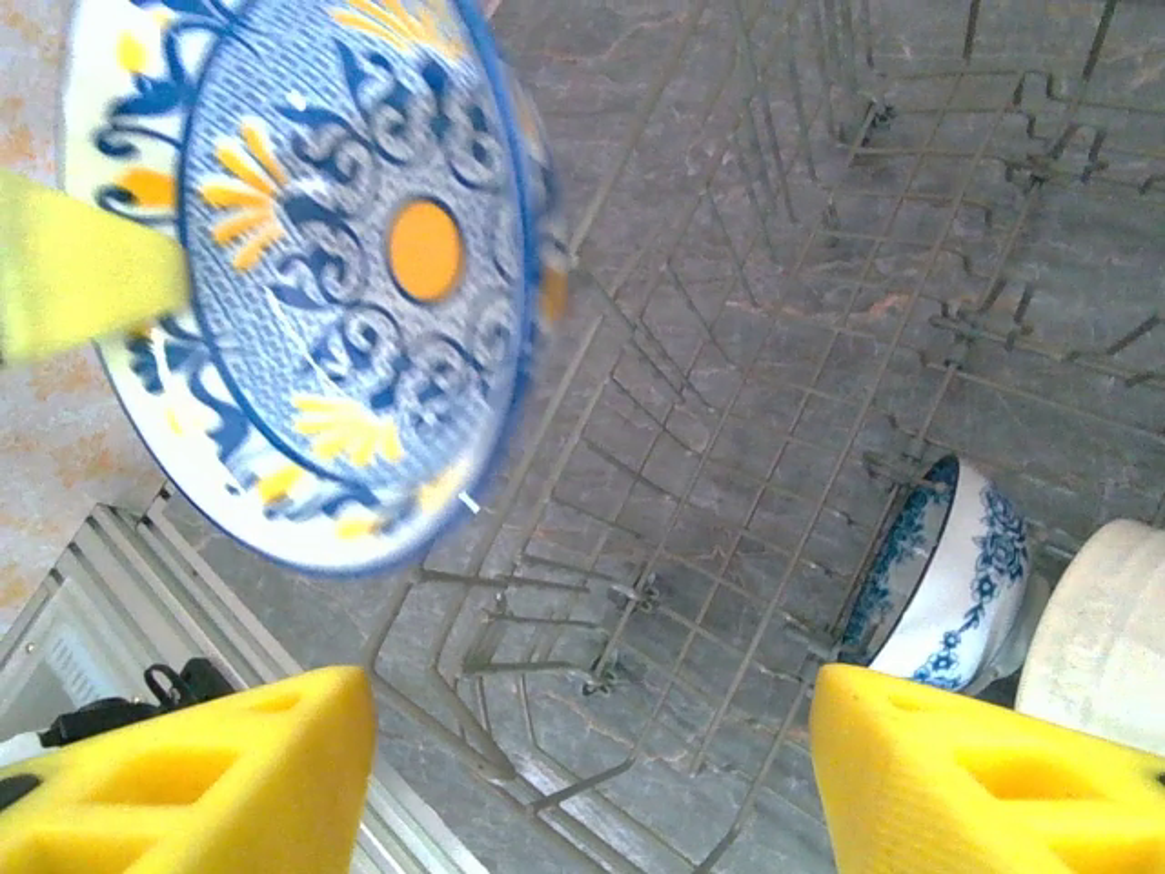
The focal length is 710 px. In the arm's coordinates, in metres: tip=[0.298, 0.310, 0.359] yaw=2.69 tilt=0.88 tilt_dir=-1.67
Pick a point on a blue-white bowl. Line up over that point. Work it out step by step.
Blue-white bowl: at (947, 567)
Going straight down, the gripper lands at: (832, 692)
Offset right in the picture ~ 0.060 m
Offset up in the picture ~ 0.044 m
Picture right, in the arm's axes = (cos(yaw), sin(yaw)) = (cos(2.69), sin(2.69)) = (-0.900, 0.436)
Picture up, in the arm's axes = (-sin(yaw), cos(yaw)) = (-0.436, -0.900)
Move = offset right * picture right + offset up * picture up = 0.060 * (-0.900, 0.436) + 0.044 * (-0.436, -0.900) = (-0.073, -0.013) m
Target = tip + move = (0.298, 0.310) + (-0.073, -0.013) = (0.225, 0.297) m
Length of the move = sqrt((-0.073)**2 + (-0.013)**2) = 0.074 m
Lined up already (within 0.02 m)? 0.074 >= 0.02, so no
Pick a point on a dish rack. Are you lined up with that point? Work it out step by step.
Dish rack: at (729, 457)
Going straight down, the gripper lands at: (832, 692)
Offset right in the picture ~ -0.047 m
Offset up in the picture ~ 0.140 m
Picture right, in the arm's axes = (cos(yaw), sin(yaw)) = (cos(2.69), sin(2.69)) = (-0.900, 0.436)
Picture up, in the arm's axes = (-sin(yaw), cos(yaw)) = (-0.436, -0.900)
Move = offset right * picture right + offset up * picture up = -0.047 * (-0.900, 0.436) + 0.140 * (-0.436, -0.900) = (-0.019, -0.146) m
Target = tip + move = (0.298, 0.310) + (-0.019, -0.146) = (0.279, 0.164) m
Length of the move = sqrt((-0.019)**2 + (-0.146)**2) = 0.147 m
Lined up (within 0.02 m)? 0.147 >= 0.02, so no
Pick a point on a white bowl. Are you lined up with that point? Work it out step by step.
White bowl: at (1102, 629)
Going straight down, the gripper lands at: (832, 692)
Offset right in the picture ~ 0.105 m
Offset up in the picture ~ 0.020 m
Picture right, in the arm's axes = (cos(yaw), sin(yaw)) = (cos(2.69), sin(2.69)) = (-0.900, 0.436)
Picture up, in the arm's axes = (-sin(yaw), cos(yaw)) = (-0.436, -0.900)
Move = offset right * picture right + offset up * picture up = 0.105 * (-0.900, 0.436) + 0.020 * (-0.436, -0.900) = (-0.103, 0.028) m
Target = tip + move = (0.298, 0.310) + (-0.103, 0.028) = (0.195, 0.338) m
Length of the move = sqrt((-0.103)**2 + 0.028**2) = 0.107 m
Lined up (within 0.02 m)? 0.107 >= 0.02, so no
